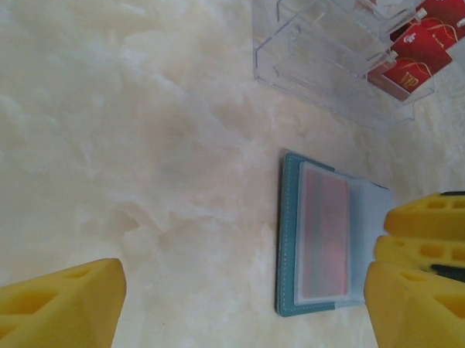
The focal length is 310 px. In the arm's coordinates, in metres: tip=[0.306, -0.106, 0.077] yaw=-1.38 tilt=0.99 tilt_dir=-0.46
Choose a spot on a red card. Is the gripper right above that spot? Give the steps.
Red card: pixel (422, 57)
Going straight down, the gripper lands at: (150, 266)
Gap right in the picture ≈ 0.203 m
Gap up in the picture ≈ 0.171 m
Picture right, in the arm's axes = (cos(yaw), sin(yaw)) = (cos(-1.38), sin(-1.38)) = (0.190, -0.982)
Picture up, in the arm's axes = (-sin(yaw), cos(yaw)) = (0.982, 0.190)
Move = gap right × picture right + gap up × picture up = 0.203 × (0.190, -0.982) + 0.171 × (0.982, 0.190) = (0.206, -0.167) m
Target = tip + move = (0.306, -0.106) + (0.206, -0.167) = (0.512, -0.273) m
Distance to move = √(0.206² + (-0.167)²) = 0.265 m
Lined up (within 0.02 m)? 0.265 ≥ 0.02, so no
